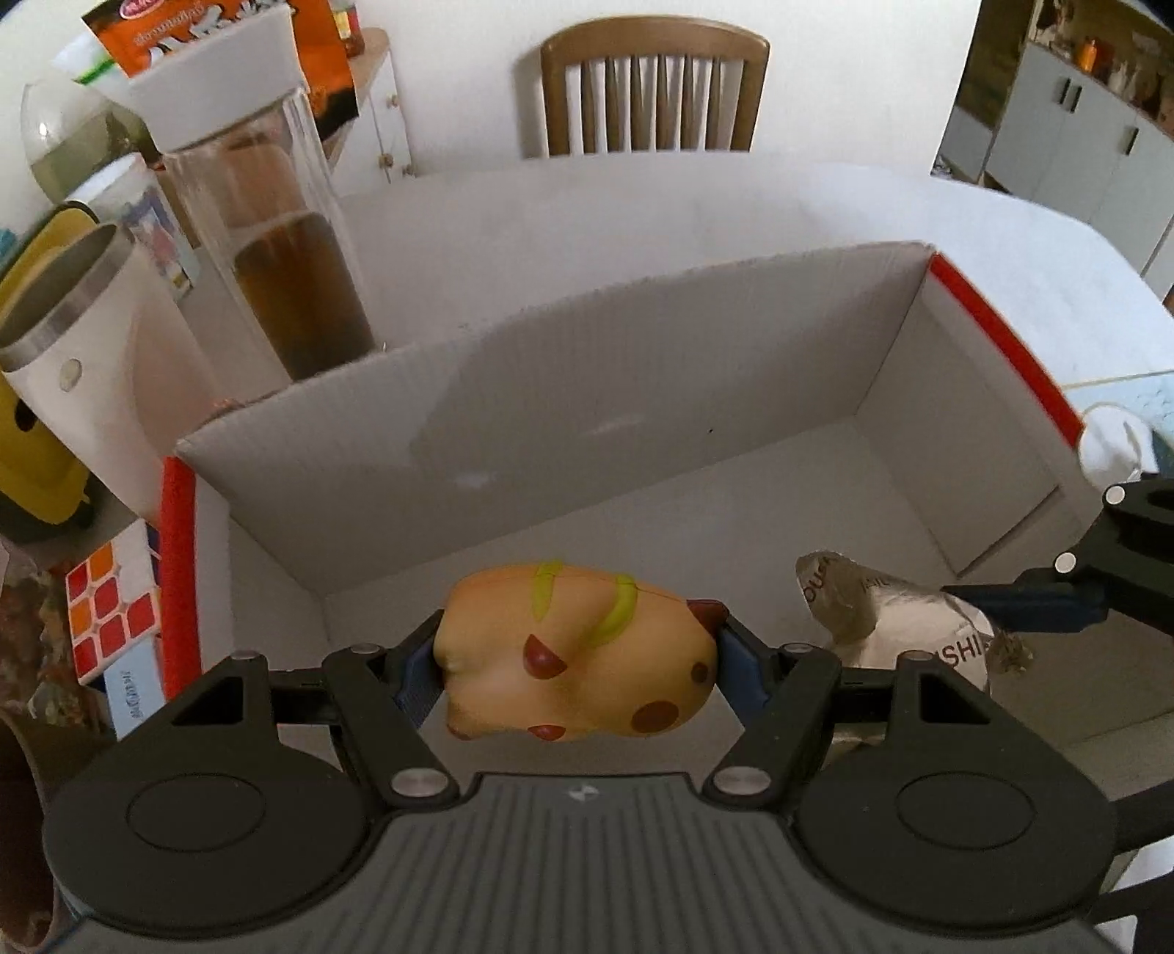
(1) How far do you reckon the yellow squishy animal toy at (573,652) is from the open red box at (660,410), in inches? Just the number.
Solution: 4.4
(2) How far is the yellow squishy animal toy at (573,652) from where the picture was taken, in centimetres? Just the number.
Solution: 10.8
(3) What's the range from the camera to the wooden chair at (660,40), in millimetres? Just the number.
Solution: 700
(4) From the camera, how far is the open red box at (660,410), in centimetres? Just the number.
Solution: 19.7
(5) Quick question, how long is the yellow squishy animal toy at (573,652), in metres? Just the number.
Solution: 0.062
